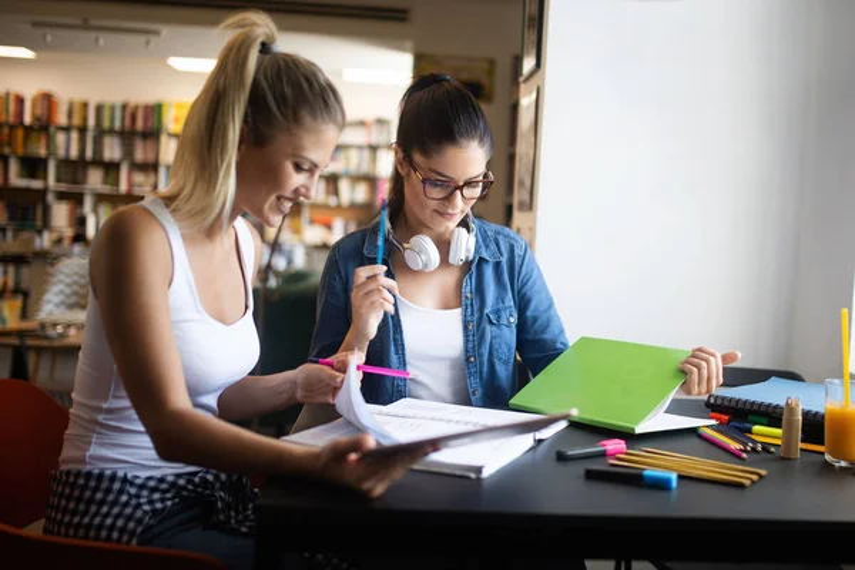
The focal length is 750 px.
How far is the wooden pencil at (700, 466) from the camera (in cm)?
105.0
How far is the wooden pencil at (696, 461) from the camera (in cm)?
106.6
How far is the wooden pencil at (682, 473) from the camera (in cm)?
99.8
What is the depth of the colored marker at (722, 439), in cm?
122.9
